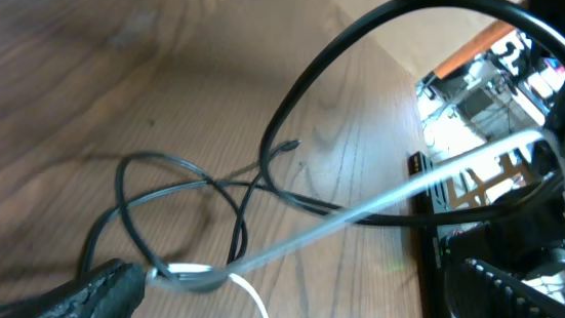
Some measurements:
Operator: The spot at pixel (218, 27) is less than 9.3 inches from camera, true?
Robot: no
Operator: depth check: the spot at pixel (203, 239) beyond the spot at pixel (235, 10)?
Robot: no
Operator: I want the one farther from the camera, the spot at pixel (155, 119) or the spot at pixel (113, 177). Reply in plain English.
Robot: The spot at pixel (155, 119).
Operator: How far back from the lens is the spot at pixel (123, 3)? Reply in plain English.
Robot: 13.5 inches from the camera.
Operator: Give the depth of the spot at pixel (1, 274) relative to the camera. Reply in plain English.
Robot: Close to 7.1 inches.
